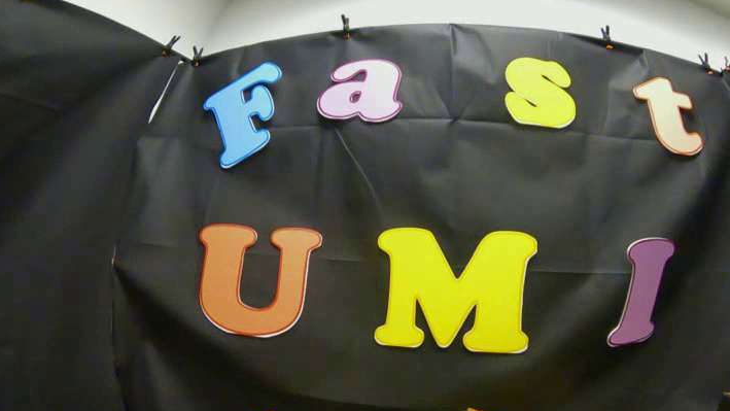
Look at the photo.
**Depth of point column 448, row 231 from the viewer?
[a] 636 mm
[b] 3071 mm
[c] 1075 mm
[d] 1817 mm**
a

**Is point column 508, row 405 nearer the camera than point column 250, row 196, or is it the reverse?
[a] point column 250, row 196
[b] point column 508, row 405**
b

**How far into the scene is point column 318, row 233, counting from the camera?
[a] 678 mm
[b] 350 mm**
a

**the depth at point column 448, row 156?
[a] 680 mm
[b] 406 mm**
a

